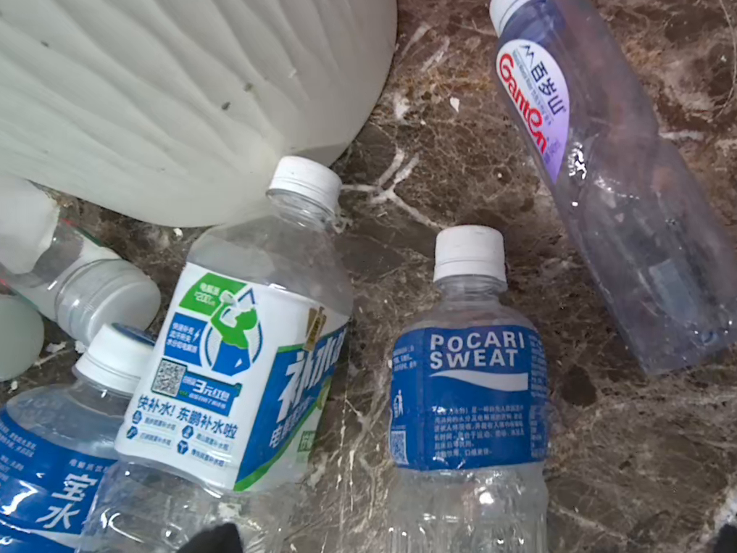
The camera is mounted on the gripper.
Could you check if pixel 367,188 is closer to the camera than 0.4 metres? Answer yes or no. yes
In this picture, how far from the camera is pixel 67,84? about 0.173 metres
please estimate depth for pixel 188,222 about 0.294 metres
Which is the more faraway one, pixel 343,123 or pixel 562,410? pixel 343,123
